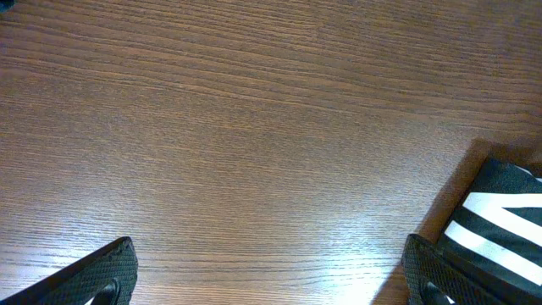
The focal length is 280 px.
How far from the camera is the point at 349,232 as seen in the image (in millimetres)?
252

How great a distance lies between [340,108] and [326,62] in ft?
0.12

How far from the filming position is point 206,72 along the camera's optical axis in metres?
0.21

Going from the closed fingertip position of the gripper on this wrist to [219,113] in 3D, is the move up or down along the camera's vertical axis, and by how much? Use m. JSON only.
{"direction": "up", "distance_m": 0.065}

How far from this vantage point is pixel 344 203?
0.801 feet

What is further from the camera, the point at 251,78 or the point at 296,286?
the point at 296,286

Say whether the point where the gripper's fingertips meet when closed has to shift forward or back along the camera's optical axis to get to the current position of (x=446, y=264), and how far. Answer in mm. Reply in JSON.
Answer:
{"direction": "back", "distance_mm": 23}

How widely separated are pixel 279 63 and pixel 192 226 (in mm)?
154

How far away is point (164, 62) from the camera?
20.3cm

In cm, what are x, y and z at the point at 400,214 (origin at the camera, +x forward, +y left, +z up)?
(25.2, -11.8, -5.6)

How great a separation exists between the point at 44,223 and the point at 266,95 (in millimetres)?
213

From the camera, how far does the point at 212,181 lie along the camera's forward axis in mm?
229

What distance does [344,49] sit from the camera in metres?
0.21

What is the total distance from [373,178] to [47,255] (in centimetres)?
29.1

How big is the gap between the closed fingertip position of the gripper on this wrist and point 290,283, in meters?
0.19

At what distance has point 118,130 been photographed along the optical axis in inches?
8.38

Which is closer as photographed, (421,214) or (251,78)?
(251,78)

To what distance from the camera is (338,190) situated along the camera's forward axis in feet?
0.79

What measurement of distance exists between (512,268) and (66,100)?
15.00 inches

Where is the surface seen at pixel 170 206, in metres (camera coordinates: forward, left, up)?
(0.232, 0.086, -0.045)

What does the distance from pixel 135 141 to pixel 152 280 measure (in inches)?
5.06

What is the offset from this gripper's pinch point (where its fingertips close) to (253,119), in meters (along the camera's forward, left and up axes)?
(0.124, 0.014, 0.061)

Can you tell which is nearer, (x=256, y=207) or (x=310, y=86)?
(x=310, y=86)

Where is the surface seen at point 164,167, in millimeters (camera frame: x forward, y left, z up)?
(223, 87, -11)

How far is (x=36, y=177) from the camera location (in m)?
0.22
